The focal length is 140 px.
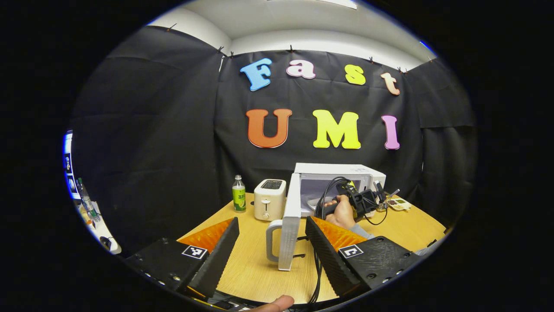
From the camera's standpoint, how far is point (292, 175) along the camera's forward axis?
1.661 ft

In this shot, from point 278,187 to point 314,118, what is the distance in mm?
583

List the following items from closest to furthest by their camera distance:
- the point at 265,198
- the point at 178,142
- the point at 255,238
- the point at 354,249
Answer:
the point at 354,249 → the point at 255,238 → the point at 265,198 → the point at 178,142

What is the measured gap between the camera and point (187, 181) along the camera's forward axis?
72.5 centimetres

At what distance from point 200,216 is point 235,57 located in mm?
1492

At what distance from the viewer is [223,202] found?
97.8 cm

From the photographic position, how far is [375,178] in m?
0.460

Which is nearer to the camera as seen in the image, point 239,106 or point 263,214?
point 263,214

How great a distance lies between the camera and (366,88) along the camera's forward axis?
0.791 meters

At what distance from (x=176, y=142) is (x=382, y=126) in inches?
54.58

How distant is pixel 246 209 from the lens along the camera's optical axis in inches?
25.48

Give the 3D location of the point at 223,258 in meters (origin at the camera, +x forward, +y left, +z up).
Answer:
(0.078, 0.042, -0.093)

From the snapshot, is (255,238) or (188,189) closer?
(255,238)

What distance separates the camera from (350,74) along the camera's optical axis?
79.8 cm

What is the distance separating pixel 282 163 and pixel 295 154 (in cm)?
10.4

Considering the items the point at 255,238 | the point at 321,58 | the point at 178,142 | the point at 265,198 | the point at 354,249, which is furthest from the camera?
the point at 321,58

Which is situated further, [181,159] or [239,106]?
[239,106]

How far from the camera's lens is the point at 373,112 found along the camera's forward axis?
2.615ft

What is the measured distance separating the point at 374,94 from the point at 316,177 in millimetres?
943

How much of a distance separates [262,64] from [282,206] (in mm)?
1141

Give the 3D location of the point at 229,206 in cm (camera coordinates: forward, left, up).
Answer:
(64.9, 23.6, -28.2)

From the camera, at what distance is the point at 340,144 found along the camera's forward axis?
854mm

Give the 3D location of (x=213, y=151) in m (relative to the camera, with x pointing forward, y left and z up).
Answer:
(0.893, 0.432, 0.058)
